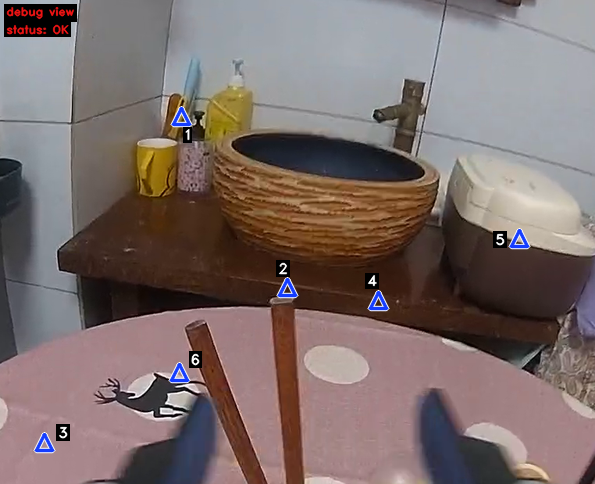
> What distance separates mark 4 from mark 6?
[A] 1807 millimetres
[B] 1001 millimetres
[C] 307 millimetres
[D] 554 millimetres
[C] 307 millimetres
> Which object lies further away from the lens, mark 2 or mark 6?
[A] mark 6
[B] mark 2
[B] mark 2
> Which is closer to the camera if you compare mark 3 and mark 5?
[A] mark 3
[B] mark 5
[A] mark 3
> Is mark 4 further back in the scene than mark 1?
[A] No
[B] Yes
[A] No
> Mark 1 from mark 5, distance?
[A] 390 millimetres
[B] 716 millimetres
[B] 716 millimetres
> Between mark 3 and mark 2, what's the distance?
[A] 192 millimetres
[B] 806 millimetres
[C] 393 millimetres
[C] 393 millimetres
